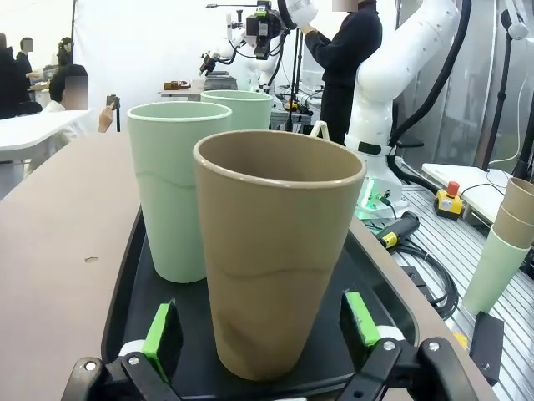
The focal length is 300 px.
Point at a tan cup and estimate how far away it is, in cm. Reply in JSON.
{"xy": [277, 192], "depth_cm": 11.4}
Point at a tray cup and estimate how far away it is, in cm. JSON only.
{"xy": [165, 129], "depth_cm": 19.9}
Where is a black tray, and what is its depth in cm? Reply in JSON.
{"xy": [323, 369], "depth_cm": 20.4}
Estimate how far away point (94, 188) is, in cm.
44.4
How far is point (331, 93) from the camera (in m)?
1.483
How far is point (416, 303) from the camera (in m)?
0.274
